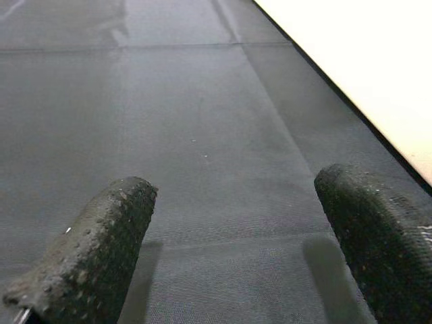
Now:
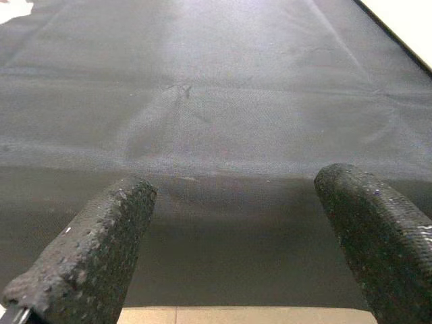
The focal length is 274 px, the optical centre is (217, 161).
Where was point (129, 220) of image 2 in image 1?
on the gripper
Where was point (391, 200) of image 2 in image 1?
on the gripper
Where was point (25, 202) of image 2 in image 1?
out of view
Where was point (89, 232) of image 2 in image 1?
on the gripper
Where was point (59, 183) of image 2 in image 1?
out of view
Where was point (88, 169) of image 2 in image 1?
out of view
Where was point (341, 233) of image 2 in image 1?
on the gripper
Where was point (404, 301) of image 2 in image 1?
on the gripper
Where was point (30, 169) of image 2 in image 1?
out of view
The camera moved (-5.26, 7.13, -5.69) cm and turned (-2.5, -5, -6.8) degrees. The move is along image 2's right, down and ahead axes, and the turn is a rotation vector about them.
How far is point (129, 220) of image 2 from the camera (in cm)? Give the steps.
In image 1: it moves with the camera, so can't triangulate
Depth by eye ≈ 7.6 cm
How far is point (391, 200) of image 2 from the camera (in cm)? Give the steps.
In image 1: it moves with the camera, so can't triangulate
Depth by eye ≈ 7.0 cm
